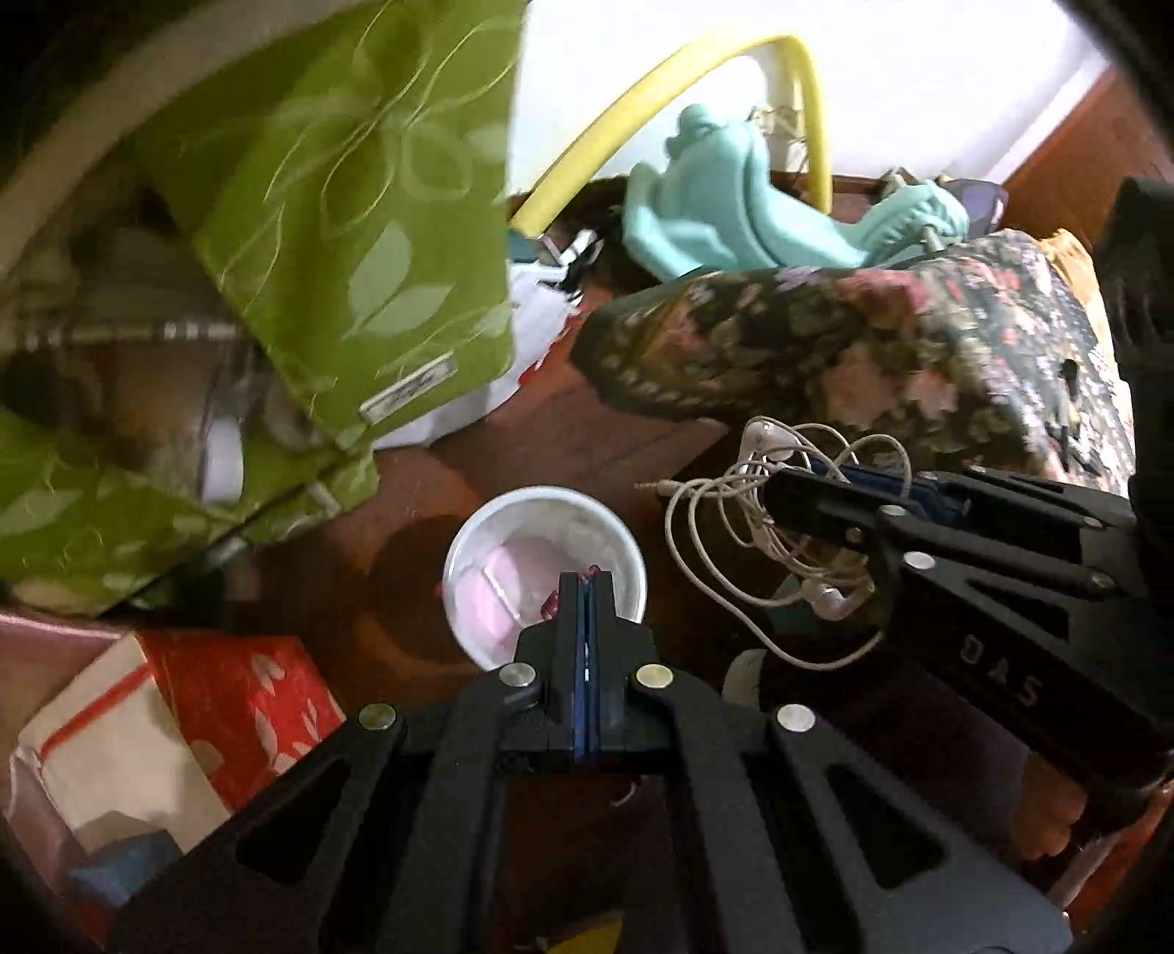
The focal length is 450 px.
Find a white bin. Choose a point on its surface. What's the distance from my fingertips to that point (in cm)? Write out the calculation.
Where the fingertips would meet: pixel (586, 590), depth ≈ 13.1 cm
White bin: pixel (544, 572), depth ≈ 55.1 cm
Ahead = object depth - fingertip depth = 55.1 - 13.1 = 42.0 cm
Right of the fingertips ≈ -5.3 cm
Down from the fingertips ≈ 9.0 cm
Distance = sqrt(ahead^2 + right^2 + down^2) = sqrt(42.0^2 + (-5.3)^2 + 9.0^2) = 43.3 cm
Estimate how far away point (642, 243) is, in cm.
63.5
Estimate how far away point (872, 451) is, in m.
0.263
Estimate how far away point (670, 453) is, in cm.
67.8
